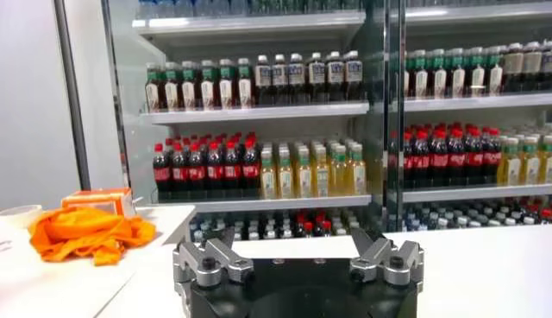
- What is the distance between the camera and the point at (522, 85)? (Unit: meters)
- 1.121m
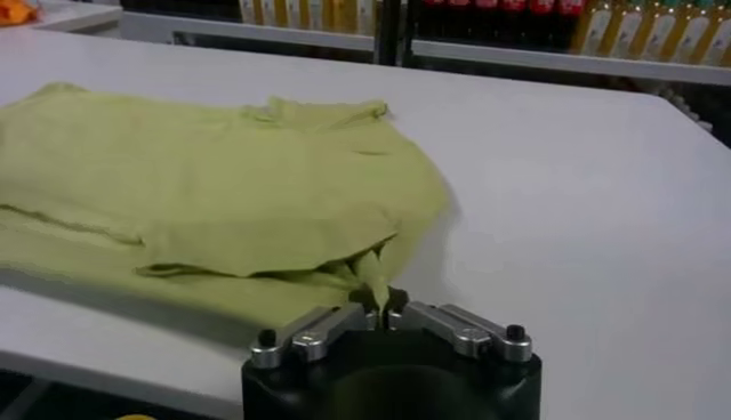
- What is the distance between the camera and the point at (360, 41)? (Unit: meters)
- 1.101m
